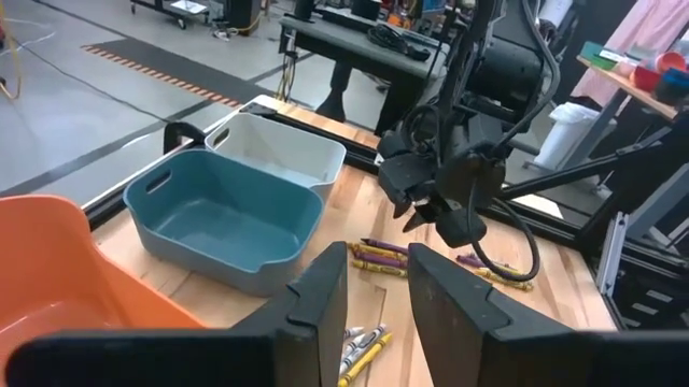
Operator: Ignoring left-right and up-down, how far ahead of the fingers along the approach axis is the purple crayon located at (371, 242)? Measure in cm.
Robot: 37.8
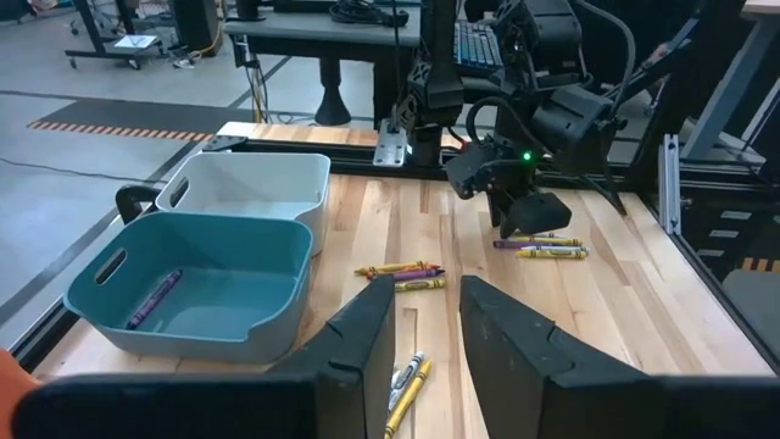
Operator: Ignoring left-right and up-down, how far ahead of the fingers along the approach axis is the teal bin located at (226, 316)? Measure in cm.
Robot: 26.7
